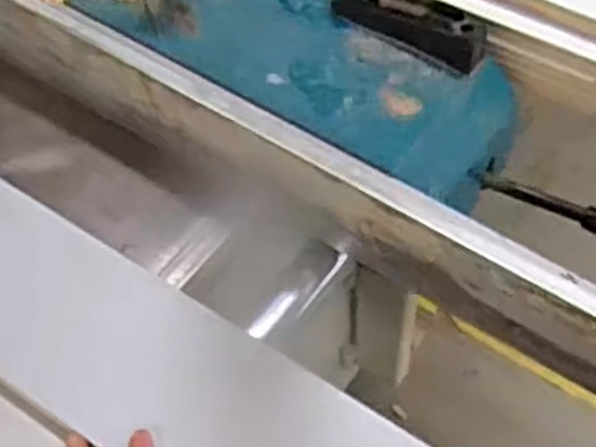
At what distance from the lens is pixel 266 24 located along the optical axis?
0.770 m

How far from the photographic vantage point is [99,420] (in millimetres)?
618

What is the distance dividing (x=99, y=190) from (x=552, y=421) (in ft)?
3.331

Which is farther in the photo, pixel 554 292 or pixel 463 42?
pixel 463 42

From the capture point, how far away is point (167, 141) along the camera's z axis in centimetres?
74.8

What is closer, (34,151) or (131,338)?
(131,338)

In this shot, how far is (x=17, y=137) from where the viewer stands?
75.6 centimetres

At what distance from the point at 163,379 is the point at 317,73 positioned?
0.916ft

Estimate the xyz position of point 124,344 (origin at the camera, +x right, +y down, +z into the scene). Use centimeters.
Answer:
(-12.1, 8.5, 63.3)

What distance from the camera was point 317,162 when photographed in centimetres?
63.0

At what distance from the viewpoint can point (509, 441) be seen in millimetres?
1473

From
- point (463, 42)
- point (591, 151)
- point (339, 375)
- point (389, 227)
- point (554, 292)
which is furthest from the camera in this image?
point (591, 151)

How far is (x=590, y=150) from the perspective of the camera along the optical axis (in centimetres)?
186.1

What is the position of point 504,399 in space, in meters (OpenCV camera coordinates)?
(0.354, 0.304, 1.492)

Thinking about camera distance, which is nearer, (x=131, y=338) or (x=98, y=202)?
(x=131, y=338)

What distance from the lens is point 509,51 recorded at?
0.782 m

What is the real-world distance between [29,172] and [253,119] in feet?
0.646

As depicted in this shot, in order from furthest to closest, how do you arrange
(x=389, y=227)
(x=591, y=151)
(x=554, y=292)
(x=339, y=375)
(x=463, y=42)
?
(x=591, y=151) > (x=339, y=375) > (x=463, y=42) > (x=389, y=227) > (x=554, y=292)

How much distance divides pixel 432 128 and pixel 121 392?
309mm

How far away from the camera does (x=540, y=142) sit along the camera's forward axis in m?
1.850

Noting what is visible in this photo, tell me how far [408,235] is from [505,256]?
0.233 ft

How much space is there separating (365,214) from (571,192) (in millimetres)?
1344

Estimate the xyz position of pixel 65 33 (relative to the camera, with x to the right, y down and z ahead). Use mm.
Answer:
(-179, -148, 710)
